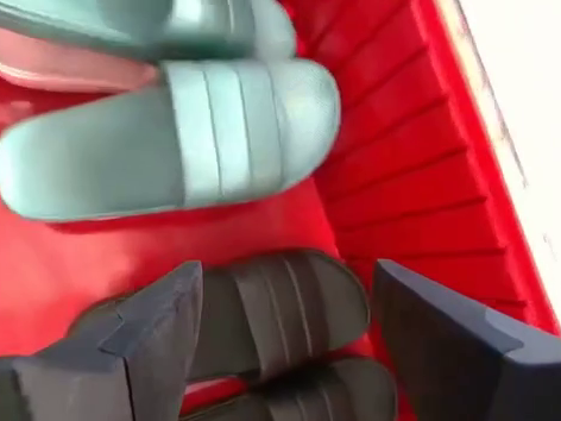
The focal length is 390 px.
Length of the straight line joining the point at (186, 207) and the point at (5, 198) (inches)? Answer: 5.1
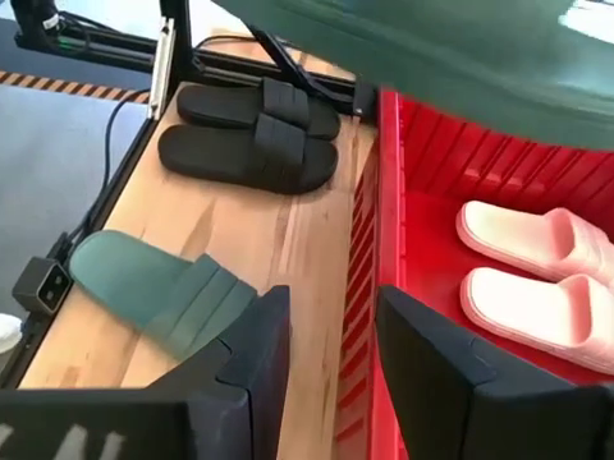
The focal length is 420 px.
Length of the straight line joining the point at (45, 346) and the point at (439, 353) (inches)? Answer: 18.4
